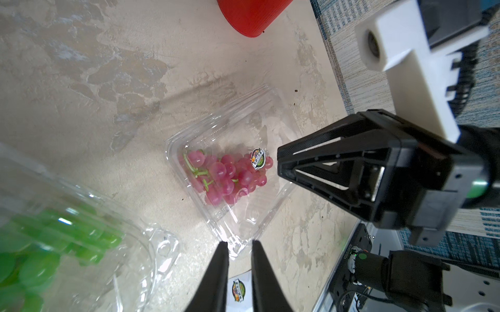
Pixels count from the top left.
> How far forward of the tool tip is the red pencil cup, along the tool axis?
A. 27.5 centimetres
B. 14.2 centimetres
C. 103.6 centimetres
D. 53.4 centimetres
A
> Relative to the gripper's current aim, how far over and up or down is the red pencil cup?
A. right: 1.2 centimetres, then up: 14.2 centimetres
B. right: 1.2 centimetres, then down: 14.2 centimetres
A
